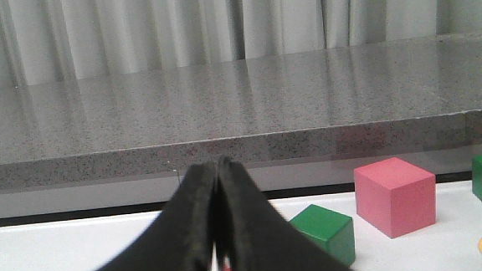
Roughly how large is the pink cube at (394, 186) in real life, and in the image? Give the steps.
True size ≈ 8.7 cm
Edges: (393, 158), (398, 235)
Size in the image = sqrt((398 - 393)^2 + (235 - 158)^2) = 77 px
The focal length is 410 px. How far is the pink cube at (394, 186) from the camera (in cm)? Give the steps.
Depth = focal length * true size / size in the image = 410 * 8.7 / 77 = 46.3 cm
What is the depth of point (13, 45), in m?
1.19
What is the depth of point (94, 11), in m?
1.16
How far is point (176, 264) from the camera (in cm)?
6.4
